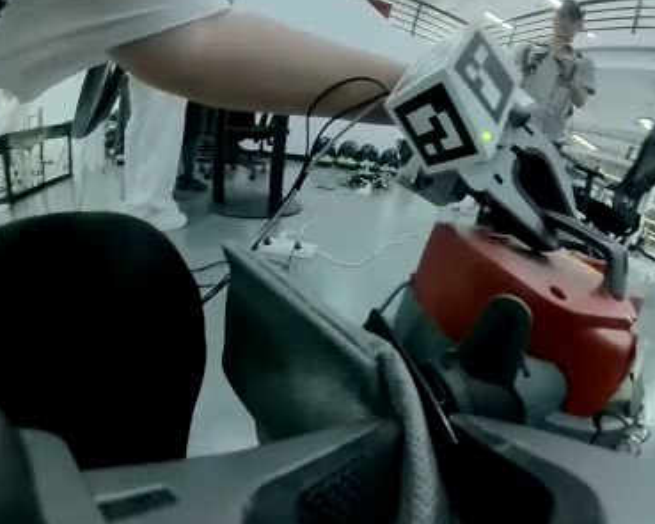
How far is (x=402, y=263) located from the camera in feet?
3.92

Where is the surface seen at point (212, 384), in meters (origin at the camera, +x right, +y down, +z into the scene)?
(-0.274, 0.265, 0.593)

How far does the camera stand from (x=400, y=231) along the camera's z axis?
1.62 m

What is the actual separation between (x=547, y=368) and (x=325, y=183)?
2804 millimetres

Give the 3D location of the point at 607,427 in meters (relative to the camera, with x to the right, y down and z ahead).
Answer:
(0.194, 0.124, 0.101)

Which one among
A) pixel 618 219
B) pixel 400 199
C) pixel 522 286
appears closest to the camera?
pixel 522 286

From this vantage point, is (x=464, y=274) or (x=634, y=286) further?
(x=634, y=286)

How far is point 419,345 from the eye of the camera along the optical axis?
0.20 metres

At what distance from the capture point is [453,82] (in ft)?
0.42

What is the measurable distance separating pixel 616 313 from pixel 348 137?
14.549ft

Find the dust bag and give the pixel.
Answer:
(291,349)

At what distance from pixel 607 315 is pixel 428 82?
0.19 m

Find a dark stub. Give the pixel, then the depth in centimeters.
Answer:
[499,341], 11.3 centimeters

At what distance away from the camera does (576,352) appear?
0.11 meters

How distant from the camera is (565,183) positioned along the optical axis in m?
0.18

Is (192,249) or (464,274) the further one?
(192,249)

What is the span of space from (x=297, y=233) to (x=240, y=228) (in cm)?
29.4

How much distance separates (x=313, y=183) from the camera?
2.72 m

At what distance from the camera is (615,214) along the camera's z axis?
1.10 meters
